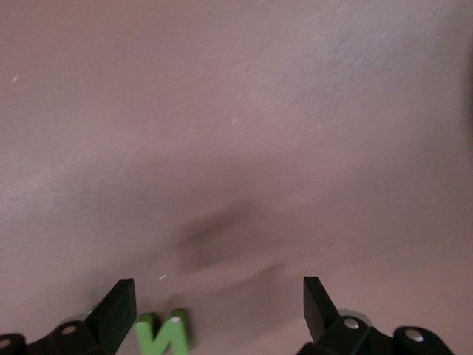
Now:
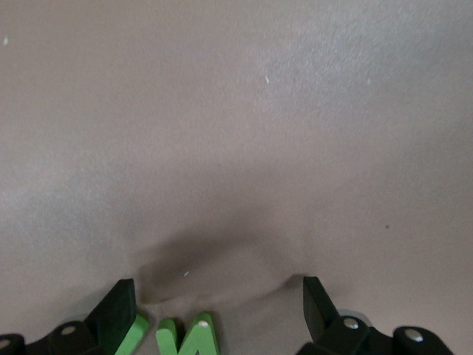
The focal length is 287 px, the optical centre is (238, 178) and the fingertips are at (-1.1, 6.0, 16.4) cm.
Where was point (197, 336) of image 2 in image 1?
[171, 329]
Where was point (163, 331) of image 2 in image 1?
[142, 324]
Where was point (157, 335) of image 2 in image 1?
[136, 327]
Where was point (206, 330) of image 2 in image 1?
[179, 324]
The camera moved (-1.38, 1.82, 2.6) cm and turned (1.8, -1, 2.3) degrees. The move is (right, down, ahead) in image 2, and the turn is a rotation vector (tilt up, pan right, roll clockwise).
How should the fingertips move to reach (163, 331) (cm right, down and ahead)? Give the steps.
Same point in image 1: (142, 324)
Lens distortion: small
Without the rotation = (142, 324) rotated by (-1.8, 1, -2.3) degrees = (152, 338)
Shift in x = 152 - 163 = -11 px
Pixels from centre = 152 - 238 = -86 px
Depth = (focal length * move right - pixels from centre * move ahead) / shift = (287 * (-1.38) - (-86) * 2.6) / (-11) = (-396.06 - (-223.6)) / (-11) = -172.46 / (-11) = 15.7 cm
Right of the camera = (x - centre x) * depth / focal length = (163 - 238) * 15.7 / 287 = -4.1 cm
Down from the camera = (y - centre y) * depth / focal length = (331 - 178) * 15.7 / 287 = 8.4 cm
Offset = (right, down, depth) - fingertips = (-4.1, 8.4, 15.7) - (-1.1, 6.0, 16.4) = (-3.0, 2.4, -0.7) cm
If I closed now, would that point be between the fingertips? no
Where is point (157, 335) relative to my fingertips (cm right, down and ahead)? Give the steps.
Same point in image 1: (136, 327)
Lens distortion: small
Without the rotation = (136, 327) rotated by (-1.8, 1, -2.3) degrees = (146, 342)
Shift in x = 146 - 157 = -11 px
Pixels from centre = 146 - 238 = -92 px
Depth = (focal length * move right - pixels from centre * move ahead) / shift = (287 * (-1.38) - (-92) * 2.6) / (-11) = (-396.06 - (-239.2)) / (-11) = -156.86 / (-11) = 14.3 cm
Right of the camera = (x - centre x) * depth / focal length = (157 - 238) * 14.3 / 287 = -4.0 cm
Down from the camera = (y - centre y) * depth / focal length = (335 - 178) * 14.3 / 287 = 7.8 cm
Offset = (right, down, depth) - fingertips = (-4.0, 7.8, 14.3) - (-1.1, 6.0, 16.4) = (-2.9, 1.8, -2.1) cm
If I closed now, would that point be between the fingertips? maybe
